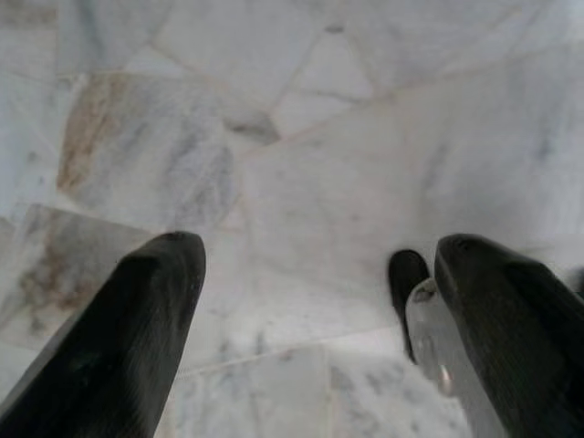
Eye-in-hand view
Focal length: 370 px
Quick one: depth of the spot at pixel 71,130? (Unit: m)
About 0.845 metres from the camera.
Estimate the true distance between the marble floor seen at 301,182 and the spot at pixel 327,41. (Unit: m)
Estimated: 0.283 metres.
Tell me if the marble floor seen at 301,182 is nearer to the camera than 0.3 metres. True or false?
False.
